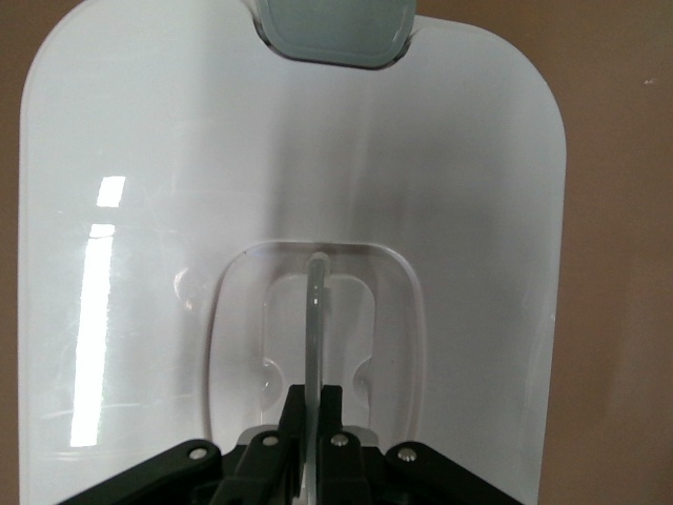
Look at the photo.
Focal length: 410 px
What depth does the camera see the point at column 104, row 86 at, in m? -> 0.179 meters
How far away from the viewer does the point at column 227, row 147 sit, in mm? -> 193 millimeters
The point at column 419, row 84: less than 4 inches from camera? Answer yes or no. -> no
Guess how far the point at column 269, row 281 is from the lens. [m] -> 0.195 meters
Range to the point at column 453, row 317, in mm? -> 226 millimeters
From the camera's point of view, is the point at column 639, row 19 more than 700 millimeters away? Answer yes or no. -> no
